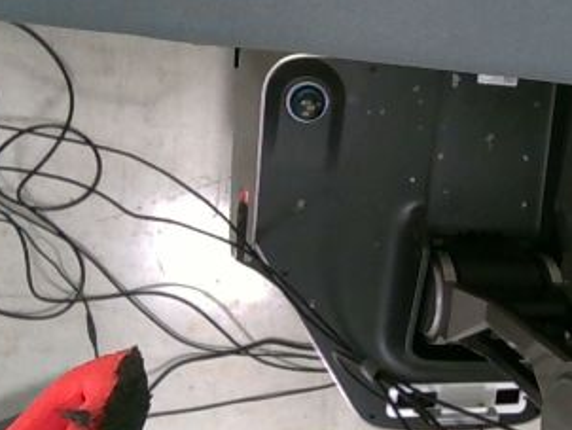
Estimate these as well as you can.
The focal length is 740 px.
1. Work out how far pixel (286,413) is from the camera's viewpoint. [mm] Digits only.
1587
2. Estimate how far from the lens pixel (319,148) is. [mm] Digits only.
964
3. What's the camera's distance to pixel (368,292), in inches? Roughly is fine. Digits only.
40
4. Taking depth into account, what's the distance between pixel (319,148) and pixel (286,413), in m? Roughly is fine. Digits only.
0.81
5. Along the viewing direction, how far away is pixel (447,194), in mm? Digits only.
1026
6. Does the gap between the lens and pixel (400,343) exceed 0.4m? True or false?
True.
